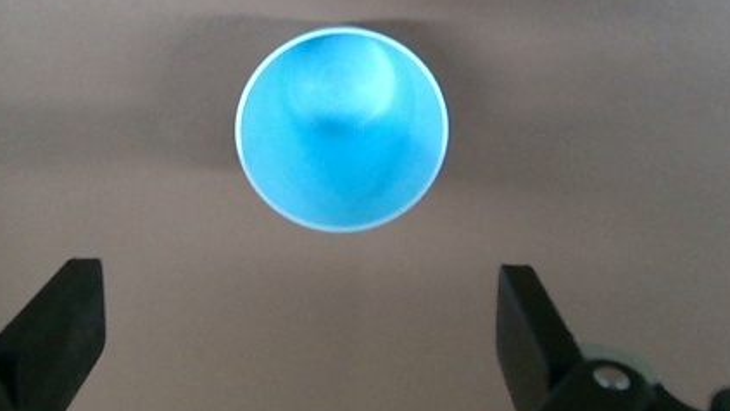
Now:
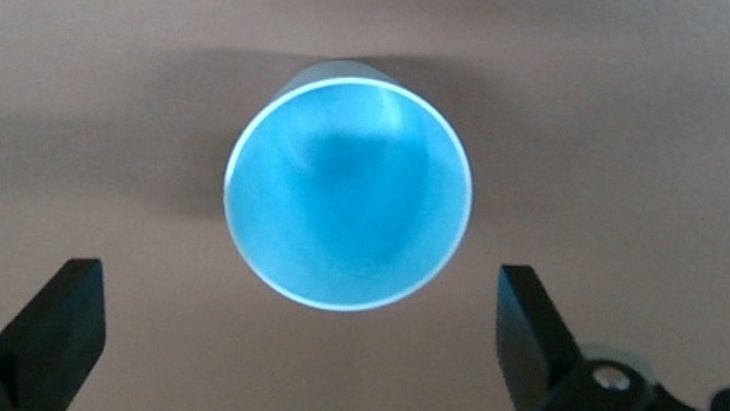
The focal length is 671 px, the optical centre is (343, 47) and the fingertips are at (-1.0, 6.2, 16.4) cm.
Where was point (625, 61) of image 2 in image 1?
[596, 23]
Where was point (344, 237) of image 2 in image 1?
[342, 176]
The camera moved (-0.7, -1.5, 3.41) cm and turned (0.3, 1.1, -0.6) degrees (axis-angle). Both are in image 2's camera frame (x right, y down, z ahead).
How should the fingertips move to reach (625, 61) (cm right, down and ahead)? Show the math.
Same point in image 1: (596, 23)
Lens distortion: small
Without the rotation = (596, 23) rotated by (-0.3, -1.1, 0.6) degrees = (582, 29)
Disparity in x = 582 - 625 = -43 px
Pixels from centre = 582 - 343 = 239 px
Depth = (focal length · move right - pixels from centre · move ahead) / disparity = (671 · (-0.7) - 239 · 3.41) / (-43) = (-469.7 - 814.99) / (-43) = -1284.69 / (-43) = 29.9 cm
Right of the camera = (x - centre x) · depth / focal length = (625 - 343) · 29.9 / 671 = 12.6 cm
Down from the camera = (y - centre y) · depth / focal length = (61 - 47) · 29.9 / 671 = 0.6 cm
Offset = (right, down, depth) - fingertips = (12.6, 0.6, 29.9) - (-1.0, 6.2, 16.4) = (13.6, -5.6, 13.5) cm
Between the fingers? no
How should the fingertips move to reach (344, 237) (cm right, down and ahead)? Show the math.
Same point in image 1: (342, 176)
Lens distortion: small
Without the rotation = (342, 176) rotated by (-0.3, -1.1, 0.6) degrees = (328, 180)
Disparity in y = 180 - 237 = -57 px
Pixels from centre = 180 - 47 = 133 px
Depth = (focal length · move down - pixels from centre · move ahead) / disparity = (671 · (-1.5) - 133 · 3.41) / (-57) = (-1006.5 - 453.53) / (-57) = -1460.03 / (-57) = 25.6 cm
Right of the camera = (x - centre x) · depth / focal length = (344 - 343) · 25.6 / 671 = 0.0 cm
Down from the camera = (y - centre y) · depth / focal length = (237 - 47) · 25.6 / 671 = 7.2 cm
Offset = (right, down, depth) - fingertips = (0.0, 7.2, 25.6) - (-1.0, 6.2, 16.4) = (1.0, 1.0, 9.2) cm
Between the fingers? no
